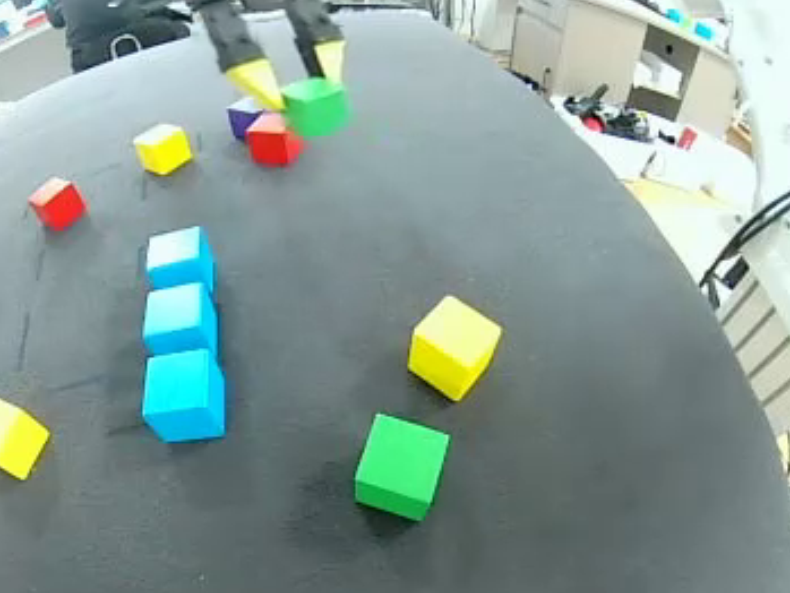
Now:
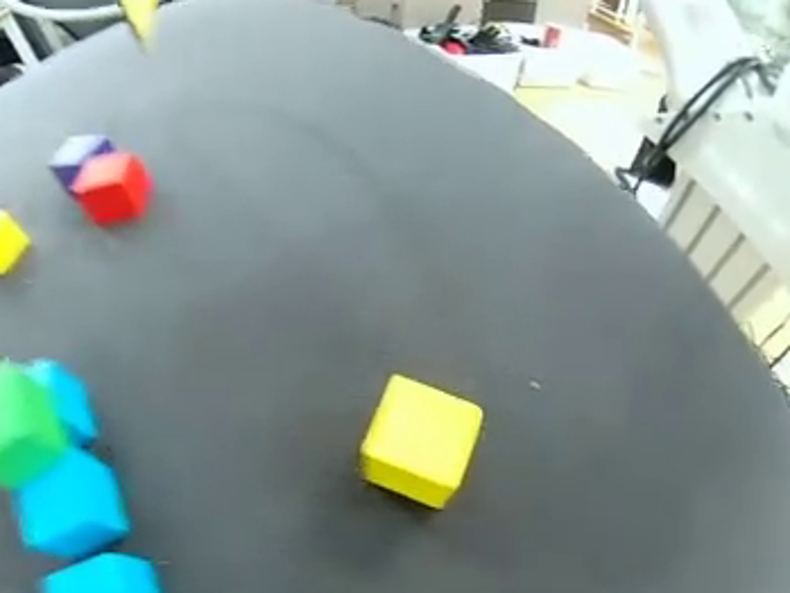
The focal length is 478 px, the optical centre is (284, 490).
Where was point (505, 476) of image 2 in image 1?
[516, 401]
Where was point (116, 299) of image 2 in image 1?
[256, 213]
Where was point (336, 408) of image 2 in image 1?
[400, 320]
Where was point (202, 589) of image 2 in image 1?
[260, 411]
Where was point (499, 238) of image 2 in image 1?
[558, 253]
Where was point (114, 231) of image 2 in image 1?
[266, 169]
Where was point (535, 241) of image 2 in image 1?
[586, 262]
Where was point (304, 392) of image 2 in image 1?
[380, 305]
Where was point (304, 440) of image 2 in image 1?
[371, 333]
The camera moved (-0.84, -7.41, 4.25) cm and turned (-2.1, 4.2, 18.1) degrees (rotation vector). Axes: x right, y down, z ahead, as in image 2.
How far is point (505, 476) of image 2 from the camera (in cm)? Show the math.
Match in image 1: (516, 401)
Lens distortion: too large to triangulate
Estimated depth ≈ 16.7 cm
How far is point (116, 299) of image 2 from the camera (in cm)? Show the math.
Match in image 1: (256, 213)
Lens distortion: too large to triangulate
Estimated depth ≈ 21.6 cm
